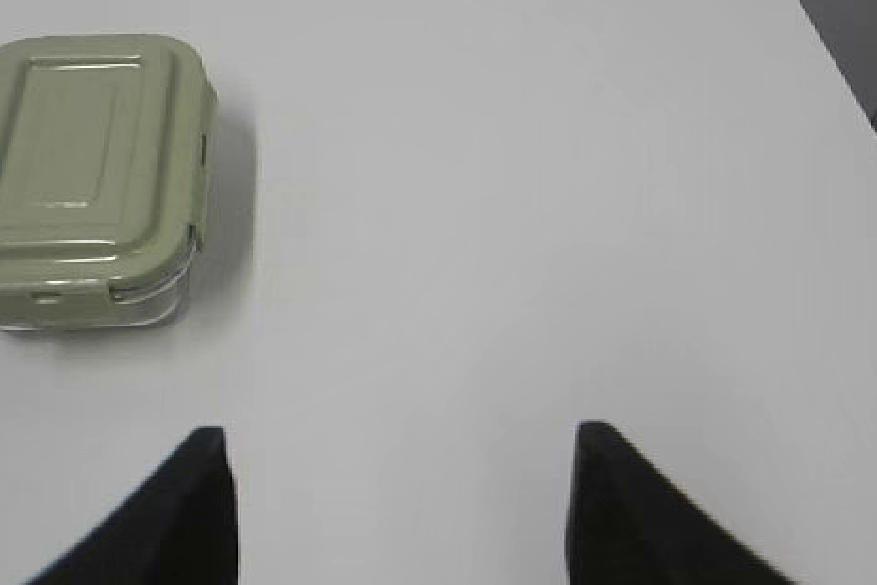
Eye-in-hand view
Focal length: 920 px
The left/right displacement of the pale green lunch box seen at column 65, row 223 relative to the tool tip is 4.7 inches left.
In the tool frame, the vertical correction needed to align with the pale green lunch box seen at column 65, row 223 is 1.8 inches down.
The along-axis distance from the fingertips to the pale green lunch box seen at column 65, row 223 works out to 9.0 inches.
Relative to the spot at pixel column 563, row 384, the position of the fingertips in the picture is lower.
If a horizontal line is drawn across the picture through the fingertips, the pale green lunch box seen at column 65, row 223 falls above it.
